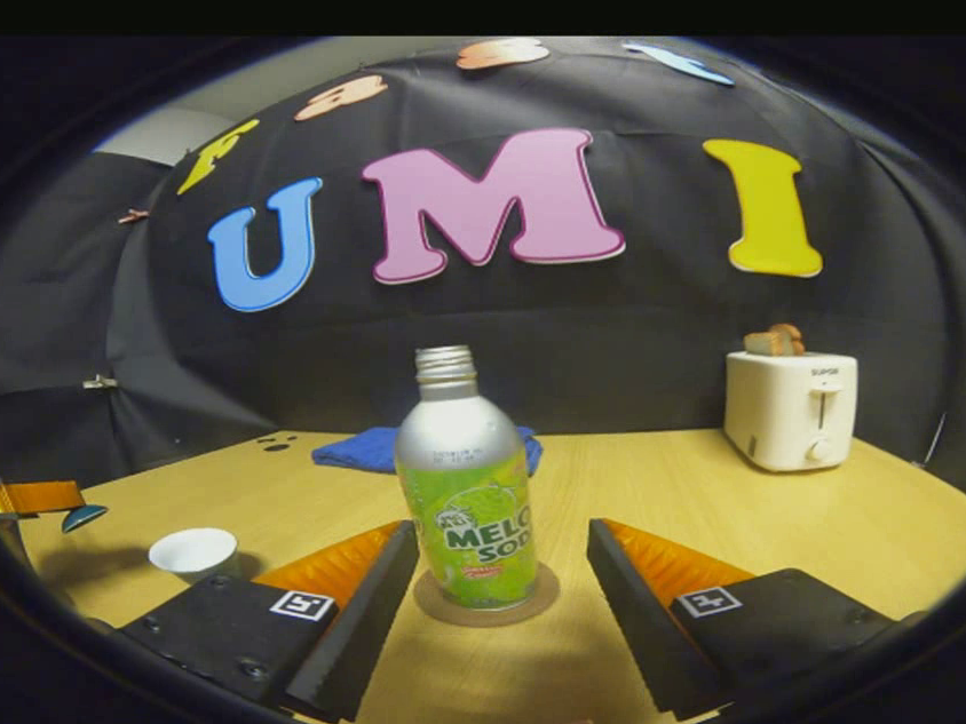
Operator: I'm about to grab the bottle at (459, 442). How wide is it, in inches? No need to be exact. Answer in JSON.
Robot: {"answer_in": 2}
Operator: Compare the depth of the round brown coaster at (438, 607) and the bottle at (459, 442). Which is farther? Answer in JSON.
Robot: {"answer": "round brown coaster"}
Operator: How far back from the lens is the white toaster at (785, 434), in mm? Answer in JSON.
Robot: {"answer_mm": 286}
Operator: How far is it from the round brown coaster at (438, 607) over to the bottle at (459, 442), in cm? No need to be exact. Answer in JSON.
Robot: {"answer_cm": 13}
